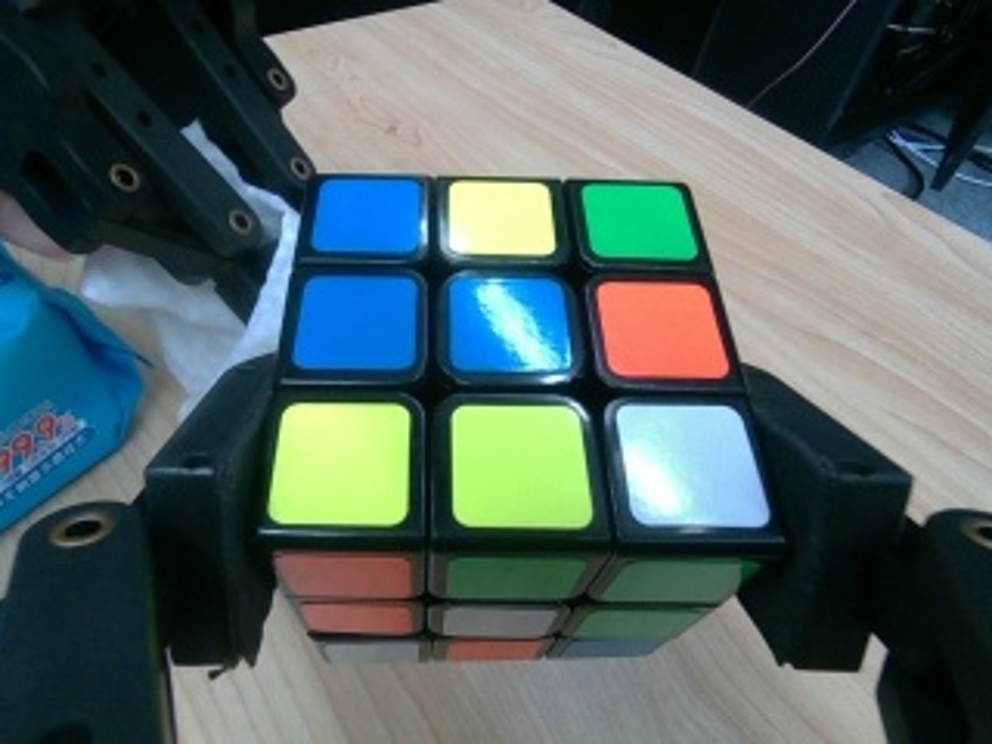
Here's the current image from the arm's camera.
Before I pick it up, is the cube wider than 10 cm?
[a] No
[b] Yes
[a]
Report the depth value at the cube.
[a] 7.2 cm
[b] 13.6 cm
[a]
